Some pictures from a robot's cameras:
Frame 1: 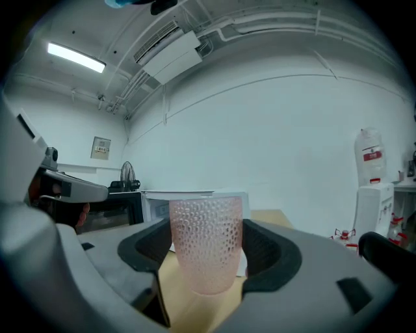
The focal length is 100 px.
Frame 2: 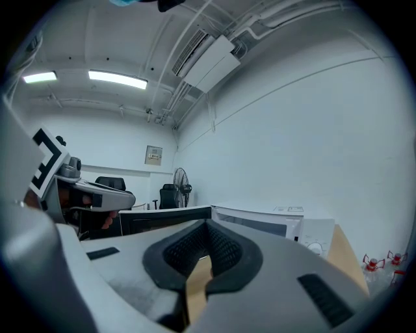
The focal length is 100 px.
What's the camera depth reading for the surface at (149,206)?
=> 2.345 m.
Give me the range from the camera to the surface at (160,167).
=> 2.652 m.
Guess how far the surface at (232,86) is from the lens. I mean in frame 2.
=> 1.348 m.
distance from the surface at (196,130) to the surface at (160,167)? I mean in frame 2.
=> 1.462 m.
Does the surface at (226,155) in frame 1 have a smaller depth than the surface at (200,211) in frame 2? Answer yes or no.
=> No.
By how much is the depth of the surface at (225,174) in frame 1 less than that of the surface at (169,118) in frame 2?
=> 1.646 m.
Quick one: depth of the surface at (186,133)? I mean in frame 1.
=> 1.244 m.
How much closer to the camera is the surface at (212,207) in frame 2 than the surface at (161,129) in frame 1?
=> 1.113 m.
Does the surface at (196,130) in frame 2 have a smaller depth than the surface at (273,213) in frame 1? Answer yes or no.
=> No.
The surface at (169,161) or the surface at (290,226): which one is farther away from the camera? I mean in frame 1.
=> The surface at (169,161).
